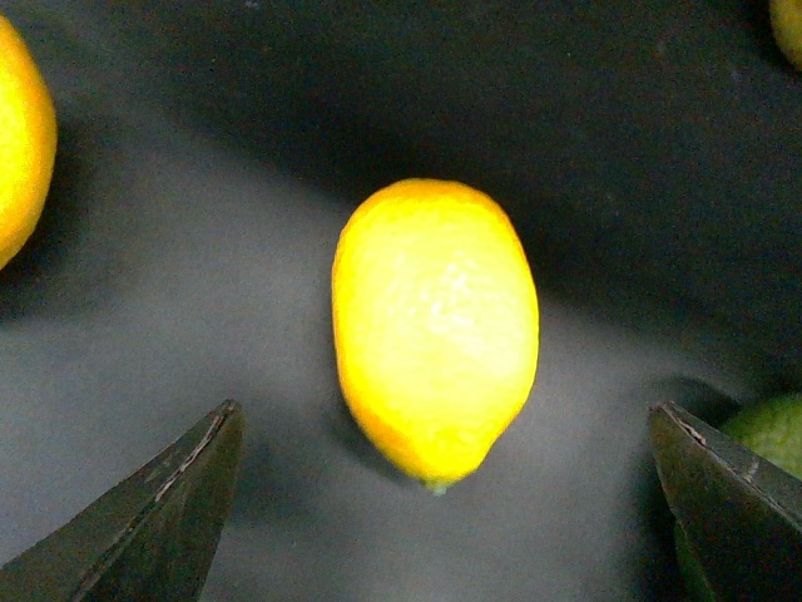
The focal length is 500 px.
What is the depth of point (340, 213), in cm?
18.2
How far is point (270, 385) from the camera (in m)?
0.168
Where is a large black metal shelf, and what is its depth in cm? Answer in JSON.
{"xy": [177, 289], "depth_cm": 17.0}
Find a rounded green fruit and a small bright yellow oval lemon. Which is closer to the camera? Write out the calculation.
Rounded green fruit: pixel (758, 428), depth ≈ 15.6 cm
Small bright yellow oval lemon: pixel (435, 331), depth ≈ 12.3 cm
Compare the depths: 12.3 < 15.6
Closer to the camera: small bright yellow oval lemon
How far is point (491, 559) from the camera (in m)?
0.168
